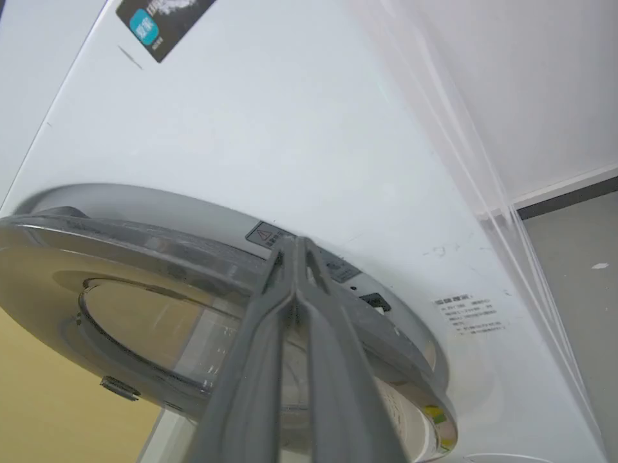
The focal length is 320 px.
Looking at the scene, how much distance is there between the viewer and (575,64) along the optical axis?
52.9cm

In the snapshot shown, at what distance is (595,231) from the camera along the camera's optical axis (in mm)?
656

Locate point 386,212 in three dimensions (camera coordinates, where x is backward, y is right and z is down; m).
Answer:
(-0.163, 0.039, -0.010)

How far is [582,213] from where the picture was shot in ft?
2.277

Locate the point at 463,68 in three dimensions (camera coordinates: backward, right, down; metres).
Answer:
(-0.562, 0.270, -0.286)

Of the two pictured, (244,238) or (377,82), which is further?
(244,238)

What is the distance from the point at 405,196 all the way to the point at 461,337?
0.136m

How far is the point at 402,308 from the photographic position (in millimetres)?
215

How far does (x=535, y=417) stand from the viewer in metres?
0.314

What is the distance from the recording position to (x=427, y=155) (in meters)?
0.138

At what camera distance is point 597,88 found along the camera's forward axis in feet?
1.796

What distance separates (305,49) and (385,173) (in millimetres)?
62

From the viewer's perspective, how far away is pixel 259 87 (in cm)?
13.1

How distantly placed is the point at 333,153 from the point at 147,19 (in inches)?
3.69

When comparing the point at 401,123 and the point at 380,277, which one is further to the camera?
the point at 380,277

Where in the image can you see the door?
(40, 256)

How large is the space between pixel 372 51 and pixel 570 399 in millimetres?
332

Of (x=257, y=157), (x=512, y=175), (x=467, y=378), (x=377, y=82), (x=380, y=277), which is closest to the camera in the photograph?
(x=377, y=82)
